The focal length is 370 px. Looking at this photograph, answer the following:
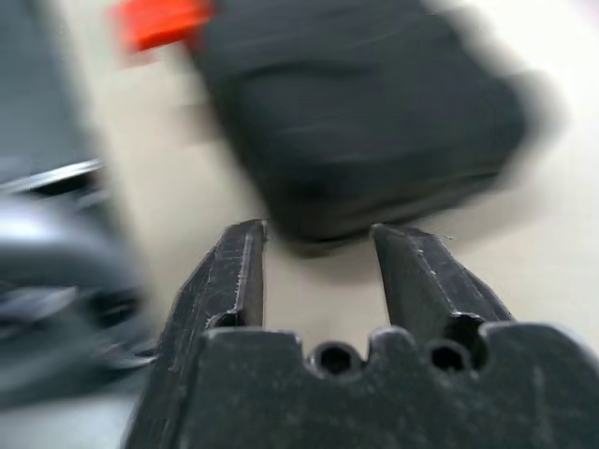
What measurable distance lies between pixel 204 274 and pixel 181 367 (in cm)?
1.8

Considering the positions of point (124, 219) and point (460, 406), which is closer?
point (460, 406)

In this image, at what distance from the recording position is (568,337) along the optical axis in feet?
0.203

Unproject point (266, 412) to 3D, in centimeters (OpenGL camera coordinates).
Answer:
(-0.4, -2.7, -5.3)

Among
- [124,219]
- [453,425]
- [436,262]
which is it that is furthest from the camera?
[124,219]

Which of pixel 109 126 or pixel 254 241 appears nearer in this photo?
pixel 254 241

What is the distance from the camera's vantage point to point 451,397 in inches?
2.11

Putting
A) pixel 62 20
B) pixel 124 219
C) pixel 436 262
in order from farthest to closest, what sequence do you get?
1. pixel 62 20
2. pixel 124 219
3. pixel 436 262

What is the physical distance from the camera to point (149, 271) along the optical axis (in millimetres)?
167

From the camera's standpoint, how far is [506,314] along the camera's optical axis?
0.067m

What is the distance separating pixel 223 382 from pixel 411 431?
0.092 ft

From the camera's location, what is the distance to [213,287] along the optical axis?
0.228 feet

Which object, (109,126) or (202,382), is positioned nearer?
(202,382)

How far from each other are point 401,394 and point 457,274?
0.029 m

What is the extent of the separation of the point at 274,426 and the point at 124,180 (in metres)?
0.168

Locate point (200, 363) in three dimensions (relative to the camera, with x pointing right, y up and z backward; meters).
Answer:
(-0.015, -0.023, -0.060)

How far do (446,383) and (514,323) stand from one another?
0.018 m

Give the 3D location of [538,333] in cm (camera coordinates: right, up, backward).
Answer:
(4.1, -1.9, -6.3)

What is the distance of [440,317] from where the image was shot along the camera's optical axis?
6.8 cm

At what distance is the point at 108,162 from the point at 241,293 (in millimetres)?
158

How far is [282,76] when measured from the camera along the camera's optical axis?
153 millimetres

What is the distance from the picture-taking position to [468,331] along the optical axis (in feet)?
0.217

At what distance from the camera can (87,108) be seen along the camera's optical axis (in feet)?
0.676
